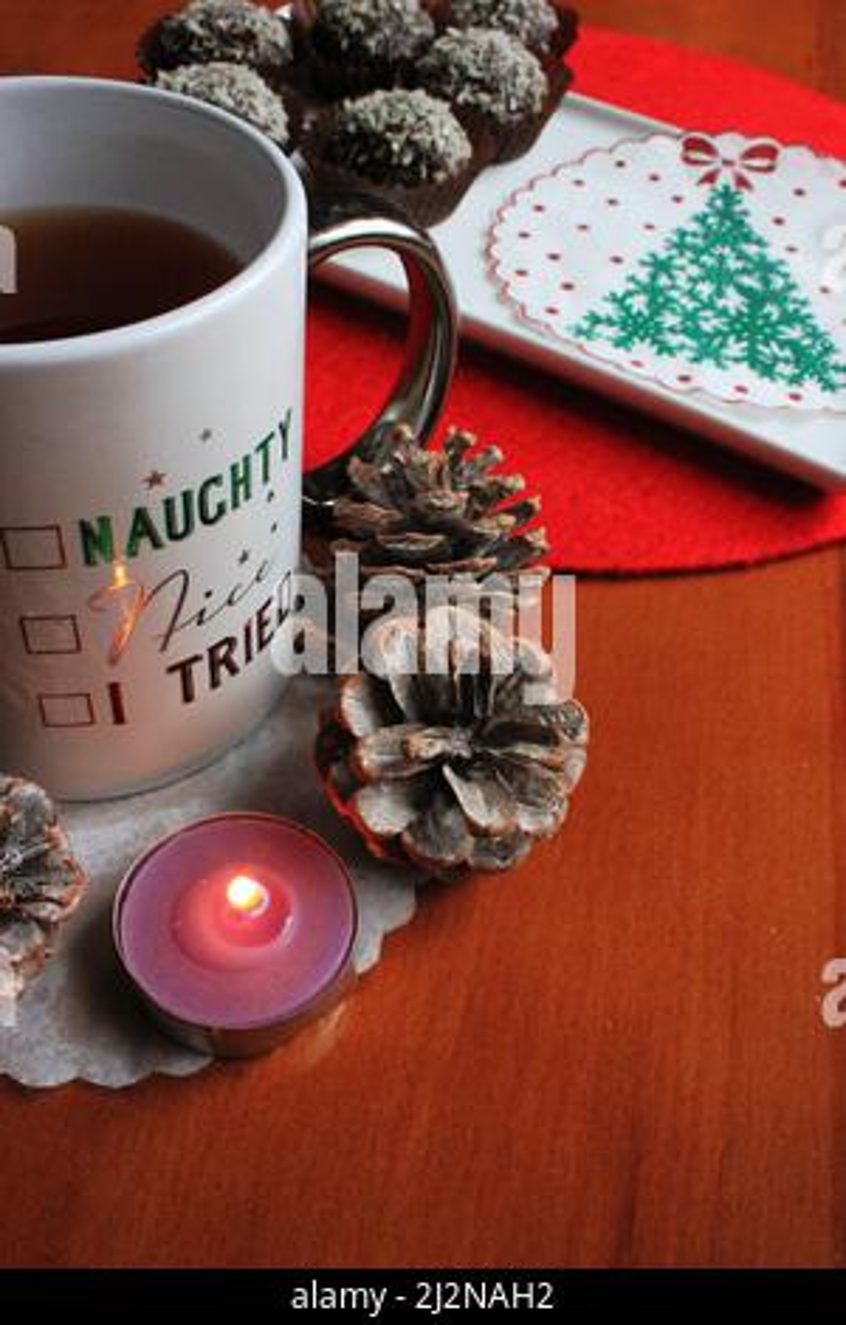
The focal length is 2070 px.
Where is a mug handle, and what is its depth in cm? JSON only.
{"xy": [421, 328], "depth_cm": 37.1}
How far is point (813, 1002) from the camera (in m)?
0.331
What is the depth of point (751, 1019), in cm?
32.8
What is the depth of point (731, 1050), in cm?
32.5
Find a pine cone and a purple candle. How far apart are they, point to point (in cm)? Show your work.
Pine cone: pixel (452, 745), depth ≈ 32.4 cm
Purple candle: pixel (238, 931), depth ≈ 31.9 cm
Gap across the image ≈ 4.4 cm
Depth gap = 32.4 - 31.9 = 0.5 cm
Distance = sqrt(gap across the image^2 + depth gap^2) = sqrt(4.4^2 + 0.5^2) = 4.4 cm
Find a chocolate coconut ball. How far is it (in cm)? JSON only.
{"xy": [399, 139], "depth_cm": 45.6}
